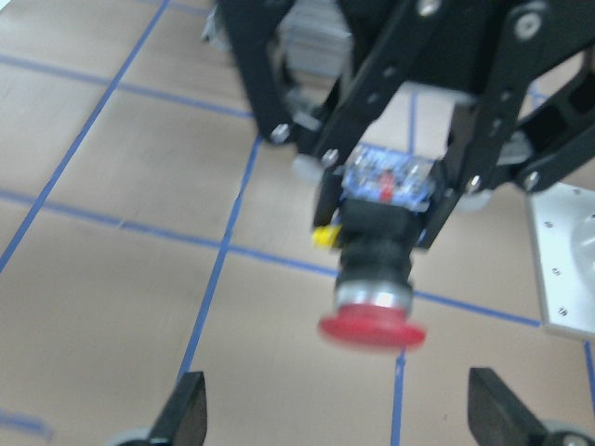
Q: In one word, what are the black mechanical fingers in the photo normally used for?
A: Gripping
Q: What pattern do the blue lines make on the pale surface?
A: The blue lines form a grid of large squares or rectangles.
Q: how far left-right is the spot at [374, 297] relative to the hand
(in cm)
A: right 2.0 cm
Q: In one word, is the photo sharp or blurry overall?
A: Blurry
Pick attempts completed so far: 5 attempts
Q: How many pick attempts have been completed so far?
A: 5 attempts
